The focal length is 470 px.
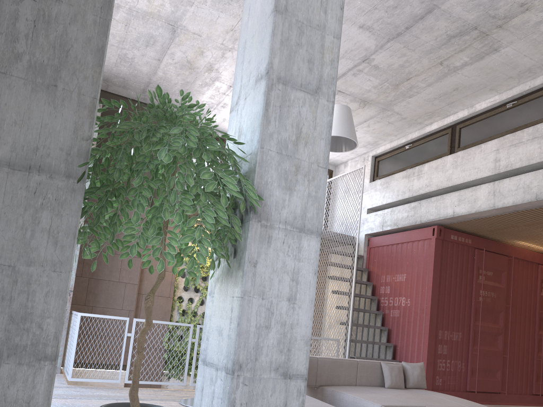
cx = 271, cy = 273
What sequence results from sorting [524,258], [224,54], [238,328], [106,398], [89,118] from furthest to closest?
[524,258] → [224,54] → [106,398] → [238,328] → [89,118]

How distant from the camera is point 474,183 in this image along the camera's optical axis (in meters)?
7.71

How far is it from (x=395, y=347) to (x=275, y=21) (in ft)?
24.1

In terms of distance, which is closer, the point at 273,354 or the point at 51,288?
the point at 51,288

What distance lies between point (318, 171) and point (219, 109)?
717 centimetres

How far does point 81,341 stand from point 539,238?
8.57 metres

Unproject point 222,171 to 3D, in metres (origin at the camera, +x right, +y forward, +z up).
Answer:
(-0.21, 2.05, 0.45)

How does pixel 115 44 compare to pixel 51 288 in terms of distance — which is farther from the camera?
pixel 115 44

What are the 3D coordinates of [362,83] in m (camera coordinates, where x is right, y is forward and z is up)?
(1.46, 7.49, 3.05)

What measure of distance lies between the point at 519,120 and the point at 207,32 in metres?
4.83

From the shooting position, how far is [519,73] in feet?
22.1

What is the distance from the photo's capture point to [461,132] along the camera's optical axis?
8.06 metres

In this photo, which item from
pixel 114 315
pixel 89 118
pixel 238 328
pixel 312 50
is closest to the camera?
pixel 89 118

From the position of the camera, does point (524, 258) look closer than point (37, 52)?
No

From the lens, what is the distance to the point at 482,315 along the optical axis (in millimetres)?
8701

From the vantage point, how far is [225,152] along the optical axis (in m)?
2.14

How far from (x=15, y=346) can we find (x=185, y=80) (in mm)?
7235

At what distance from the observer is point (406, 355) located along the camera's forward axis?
846 centimetres

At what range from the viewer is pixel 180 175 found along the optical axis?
1.99 m

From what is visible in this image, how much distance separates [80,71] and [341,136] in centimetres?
310

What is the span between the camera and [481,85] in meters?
7.15

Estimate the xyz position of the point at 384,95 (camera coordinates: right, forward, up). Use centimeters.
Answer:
(188, 776, 298)

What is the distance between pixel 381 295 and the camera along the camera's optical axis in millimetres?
9310
